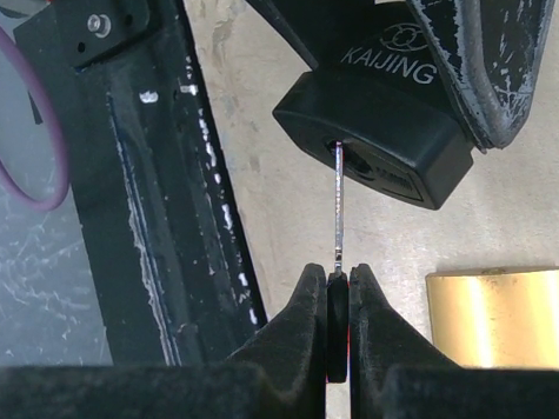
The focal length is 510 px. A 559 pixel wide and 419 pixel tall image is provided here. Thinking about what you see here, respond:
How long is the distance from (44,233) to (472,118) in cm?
31.9

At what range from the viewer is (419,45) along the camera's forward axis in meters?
0.127

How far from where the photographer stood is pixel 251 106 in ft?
0.914

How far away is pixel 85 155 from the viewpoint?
0.335 m

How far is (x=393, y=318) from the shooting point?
99mm

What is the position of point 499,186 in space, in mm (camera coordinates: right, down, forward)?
(96, -10, 213)

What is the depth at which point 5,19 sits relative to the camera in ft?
1.223

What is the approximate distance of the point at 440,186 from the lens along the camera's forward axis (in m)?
0.121

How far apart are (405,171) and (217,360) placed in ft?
0.686

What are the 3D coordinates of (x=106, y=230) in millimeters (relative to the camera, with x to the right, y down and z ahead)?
(-105, 13, 329)

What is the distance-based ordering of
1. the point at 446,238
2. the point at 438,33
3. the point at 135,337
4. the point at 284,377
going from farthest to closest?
the point at 135,337 > the point at 446,238 > the point at 438,33 > the point at 284,377

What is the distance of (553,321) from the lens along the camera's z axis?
0.192 meters

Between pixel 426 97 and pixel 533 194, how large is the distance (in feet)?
0.376

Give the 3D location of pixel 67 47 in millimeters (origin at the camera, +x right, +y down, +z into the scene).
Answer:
(-127, -98, 330)

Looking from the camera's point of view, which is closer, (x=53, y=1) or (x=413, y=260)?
(x=413, y=260)

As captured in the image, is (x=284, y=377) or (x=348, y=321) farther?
(x=348, y=321)

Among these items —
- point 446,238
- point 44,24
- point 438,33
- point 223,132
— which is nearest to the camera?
point 438,33

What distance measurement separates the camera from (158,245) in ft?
1.018

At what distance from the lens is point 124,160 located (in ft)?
1.050

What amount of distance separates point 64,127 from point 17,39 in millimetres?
74

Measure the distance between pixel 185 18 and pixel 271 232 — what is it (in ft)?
0.428

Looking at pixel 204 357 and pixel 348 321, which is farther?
pixel 204 357

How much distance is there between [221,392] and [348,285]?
0.090 meters
